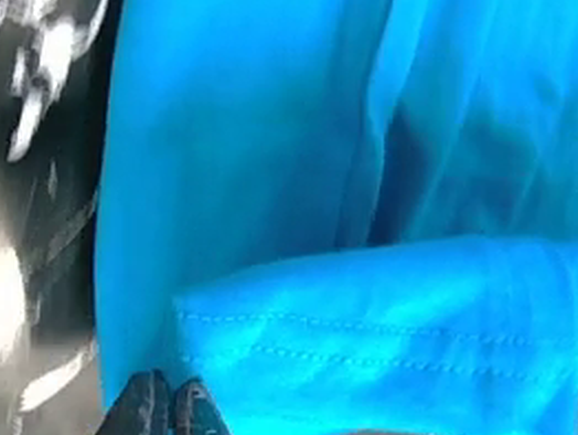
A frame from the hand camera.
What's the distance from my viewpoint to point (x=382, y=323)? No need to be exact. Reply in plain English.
The distance between the lens and point (x=382, y=323) is 6 in.

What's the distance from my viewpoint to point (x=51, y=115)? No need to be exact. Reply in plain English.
The distance between the lens and point (x=51, y=115) is 7 in.

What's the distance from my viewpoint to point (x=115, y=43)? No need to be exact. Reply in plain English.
The distance between the lens and point (x=115, y=43) is 7 in.

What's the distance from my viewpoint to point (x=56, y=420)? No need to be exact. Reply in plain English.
The distance between the lens and point (x=56, y=420) is 8 in.

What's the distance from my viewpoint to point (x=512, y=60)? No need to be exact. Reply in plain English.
The distance between the lens and point (x=512, y=60) is 9 in.

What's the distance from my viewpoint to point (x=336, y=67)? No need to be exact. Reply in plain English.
The distance between the lens and point (x=336, y=67) is 7 in.

